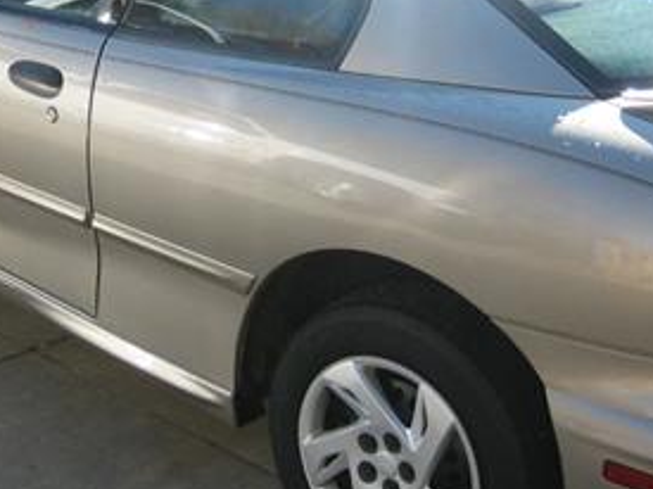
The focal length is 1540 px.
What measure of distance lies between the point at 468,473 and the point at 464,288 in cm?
40

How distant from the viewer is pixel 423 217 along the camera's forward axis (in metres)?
2.93

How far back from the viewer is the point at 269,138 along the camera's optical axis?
315 cm

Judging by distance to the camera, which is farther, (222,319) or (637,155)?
(222,319)

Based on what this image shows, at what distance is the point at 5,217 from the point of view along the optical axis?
379 centimetres

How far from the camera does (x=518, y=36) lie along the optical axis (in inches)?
118

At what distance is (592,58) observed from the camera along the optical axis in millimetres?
3003

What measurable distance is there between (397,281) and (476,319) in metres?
0.20

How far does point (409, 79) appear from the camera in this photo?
120 inches

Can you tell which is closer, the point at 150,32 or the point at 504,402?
the point at 504,402

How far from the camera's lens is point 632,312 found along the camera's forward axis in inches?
107

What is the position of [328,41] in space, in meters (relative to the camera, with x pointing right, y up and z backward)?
(0.00, 0.42, -3.19)

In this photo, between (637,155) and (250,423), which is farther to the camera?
(250,423)

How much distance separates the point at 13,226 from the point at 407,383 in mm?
1199

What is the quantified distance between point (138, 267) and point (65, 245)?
261 mm

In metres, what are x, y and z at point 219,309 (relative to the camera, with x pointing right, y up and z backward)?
(-0.23, -0.14, -3.34)

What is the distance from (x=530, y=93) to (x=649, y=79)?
0.79 ft

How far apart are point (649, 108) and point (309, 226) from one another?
0.69 m

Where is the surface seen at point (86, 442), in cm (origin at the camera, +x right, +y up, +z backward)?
(-60, -50, -383)

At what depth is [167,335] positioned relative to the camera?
11.5 ft

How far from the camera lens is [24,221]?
3740mm
